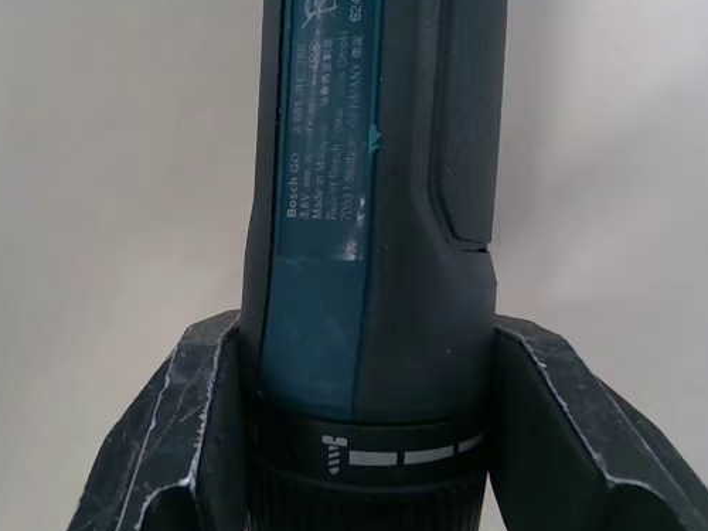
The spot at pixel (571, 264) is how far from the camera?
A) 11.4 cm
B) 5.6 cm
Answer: A
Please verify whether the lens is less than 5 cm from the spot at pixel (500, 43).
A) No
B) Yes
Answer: A
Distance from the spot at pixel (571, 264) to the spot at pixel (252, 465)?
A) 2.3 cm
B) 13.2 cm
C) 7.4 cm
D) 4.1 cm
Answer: C
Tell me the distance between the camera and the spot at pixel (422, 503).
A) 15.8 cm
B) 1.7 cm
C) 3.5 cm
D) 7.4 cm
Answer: D
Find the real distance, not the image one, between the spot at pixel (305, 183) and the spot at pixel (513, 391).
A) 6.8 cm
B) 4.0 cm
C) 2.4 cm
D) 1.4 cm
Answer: B
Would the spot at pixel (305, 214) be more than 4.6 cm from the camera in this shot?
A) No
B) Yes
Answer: B
